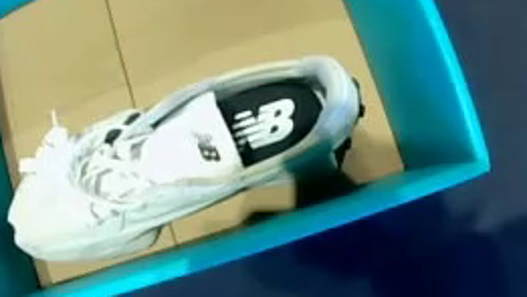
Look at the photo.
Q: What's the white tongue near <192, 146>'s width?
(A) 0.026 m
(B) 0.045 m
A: B
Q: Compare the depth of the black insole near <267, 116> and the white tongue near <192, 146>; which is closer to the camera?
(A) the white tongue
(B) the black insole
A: A
